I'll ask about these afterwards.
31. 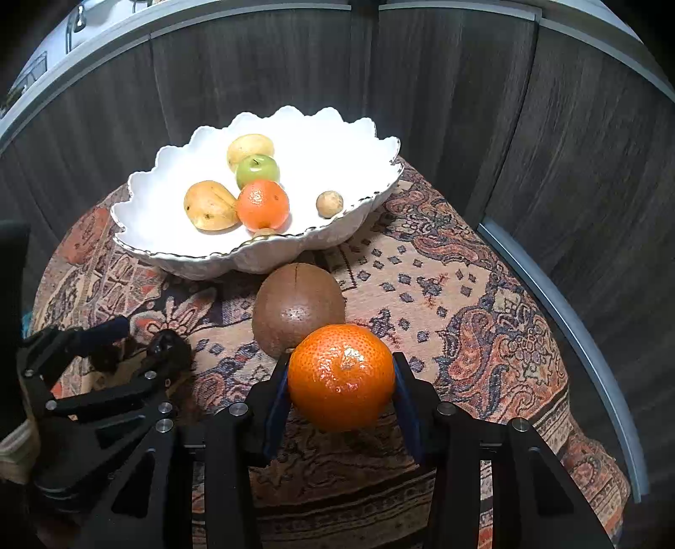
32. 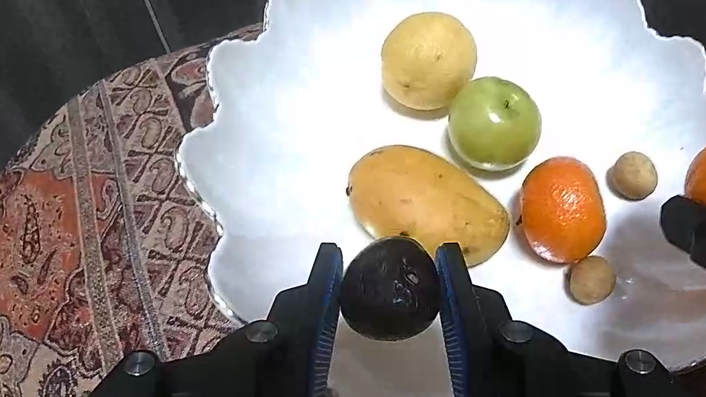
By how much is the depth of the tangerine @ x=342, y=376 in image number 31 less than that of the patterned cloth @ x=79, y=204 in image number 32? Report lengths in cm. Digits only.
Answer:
12.2
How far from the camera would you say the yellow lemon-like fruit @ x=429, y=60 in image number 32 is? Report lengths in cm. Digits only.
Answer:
20.9
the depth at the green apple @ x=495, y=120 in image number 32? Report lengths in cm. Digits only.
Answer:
19.1
